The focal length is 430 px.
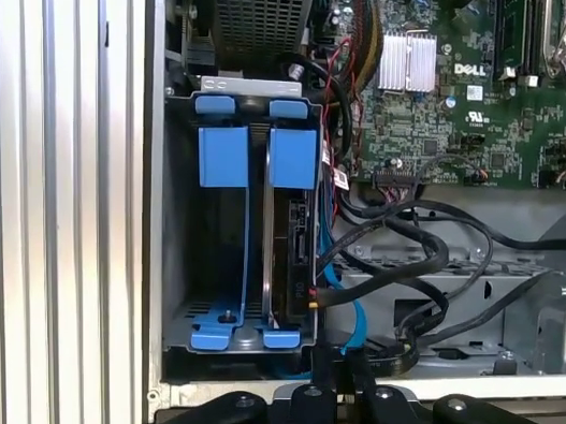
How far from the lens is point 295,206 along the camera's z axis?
0.648 feet

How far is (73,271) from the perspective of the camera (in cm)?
33.1

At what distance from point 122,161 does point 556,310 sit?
306 mm

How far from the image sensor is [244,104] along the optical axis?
194 mm

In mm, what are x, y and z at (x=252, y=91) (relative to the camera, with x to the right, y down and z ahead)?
(-13, -53, 191)

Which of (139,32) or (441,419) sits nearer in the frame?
(441,419)

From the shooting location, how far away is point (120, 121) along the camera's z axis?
33.6 centimetres

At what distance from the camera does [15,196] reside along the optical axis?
0.33 meters

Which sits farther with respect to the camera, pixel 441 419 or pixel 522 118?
pixel 522 118

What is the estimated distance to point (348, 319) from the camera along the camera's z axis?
0.24 m

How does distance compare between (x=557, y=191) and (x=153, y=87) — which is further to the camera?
(x=557, y=191)

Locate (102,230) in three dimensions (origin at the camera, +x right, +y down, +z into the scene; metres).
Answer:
(-0.139, 0.014, 0.333)

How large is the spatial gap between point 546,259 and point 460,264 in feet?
0.23

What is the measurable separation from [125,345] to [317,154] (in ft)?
0.78

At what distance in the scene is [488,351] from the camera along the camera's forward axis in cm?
24.9

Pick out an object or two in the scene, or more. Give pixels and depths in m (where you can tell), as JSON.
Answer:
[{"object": "thin blue wire", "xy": [360, 321]}, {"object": "disk", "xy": [287, 240], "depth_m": 0.197}, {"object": "perforated cage", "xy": [255, 9], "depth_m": 0.231}, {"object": "black wire", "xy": [361, 289]}]

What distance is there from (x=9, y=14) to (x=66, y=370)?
271 mm

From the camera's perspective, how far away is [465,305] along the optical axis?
25.8 centimetres
